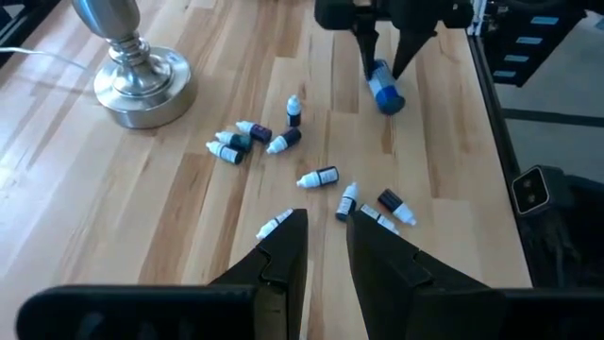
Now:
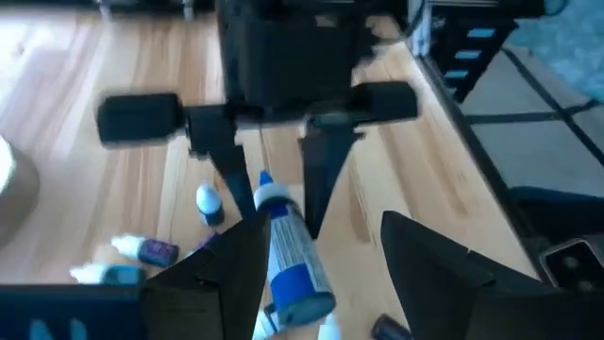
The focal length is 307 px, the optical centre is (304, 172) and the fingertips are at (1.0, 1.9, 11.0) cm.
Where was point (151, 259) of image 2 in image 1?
[257, 135]
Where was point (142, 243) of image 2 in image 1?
[252, 126]
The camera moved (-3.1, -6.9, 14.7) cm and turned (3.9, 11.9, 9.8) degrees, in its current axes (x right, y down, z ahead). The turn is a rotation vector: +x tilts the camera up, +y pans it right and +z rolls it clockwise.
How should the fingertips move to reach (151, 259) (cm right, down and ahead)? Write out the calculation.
Same point in image 1: (257, 135)
Lens distortion: small
With the camera's turn undone = (257, 135) rotated by (-3.9, -11.9, -9.8) degrees = (185, 169)
Shift in y = 169 - 259 = -90 px
Pixels from centre = 169 - 172 = -3 px
Depth = (focal length * move down - pixels from centre * move ahead) / shift = (307 * (-6.9) - (-3) * 14.7) / (-90) = (-2118.3 - (-44.1)) / (-90) = -2074.2 / (-90) = 23.0 cm
Right of the camera = (x - centre x) * depth / focal length = (151 - 304) * 23.0 / 307 = -11.5 cm
Down from the camera = (y - centre y) * depth / focal length = (259 - 172) * 23.0 / 307 = 6.5 cm
From the fingertips = (right, down, depth) - fingertips = (-11.5, 6.5, 23.0) - (1.0, 1.9, 11.0) = (-12.5, 4.6, 12.0) cm
Between the fingers? no
